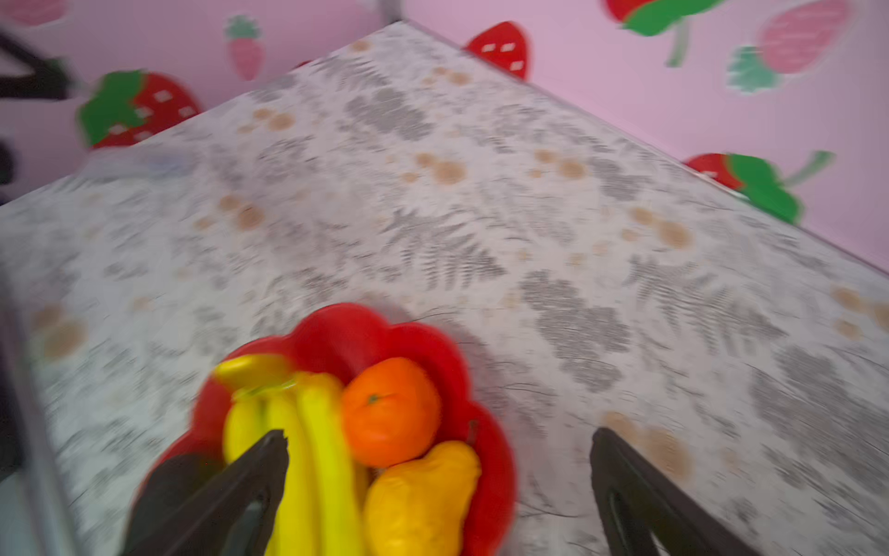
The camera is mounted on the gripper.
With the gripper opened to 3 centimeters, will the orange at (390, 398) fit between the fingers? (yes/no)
no
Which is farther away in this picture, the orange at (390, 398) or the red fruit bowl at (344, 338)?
the red fruit bowl
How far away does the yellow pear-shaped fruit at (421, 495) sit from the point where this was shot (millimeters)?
~195 millimeters
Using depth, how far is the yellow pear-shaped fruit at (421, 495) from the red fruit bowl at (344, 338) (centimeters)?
~13 centimeters
